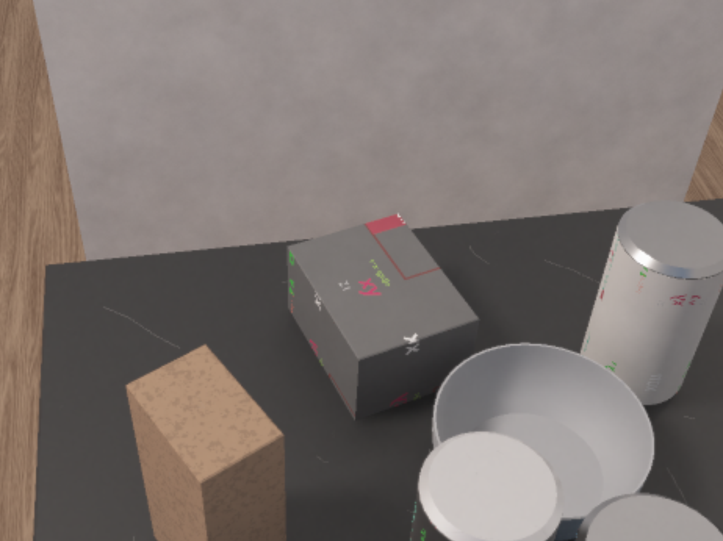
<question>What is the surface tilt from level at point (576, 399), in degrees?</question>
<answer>62</answer>
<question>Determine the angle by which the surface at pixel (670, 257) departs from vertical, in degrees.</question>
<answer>89</answer>
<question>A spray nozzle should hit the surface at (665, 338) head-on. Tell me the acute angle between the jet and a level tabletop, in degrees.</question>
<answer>0</answer>
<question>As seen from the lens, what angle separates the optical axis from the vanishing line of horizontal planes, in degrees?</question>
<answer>44</answer>
